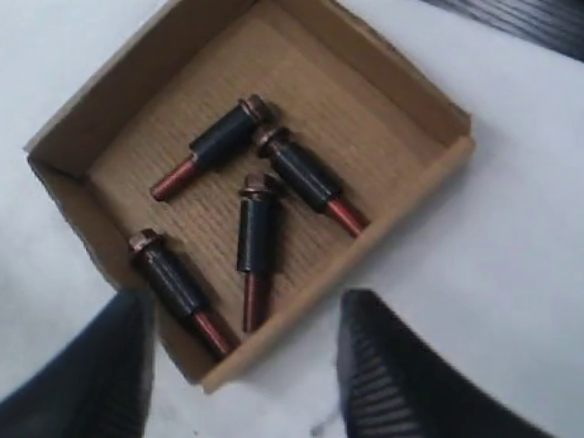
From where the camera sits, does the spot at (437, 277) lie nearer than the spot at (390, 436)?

no

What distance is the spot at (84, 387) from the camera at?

about 81 mm

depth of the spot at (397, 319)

about 106 mm

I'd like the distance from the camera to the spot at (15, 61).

about 368 mm

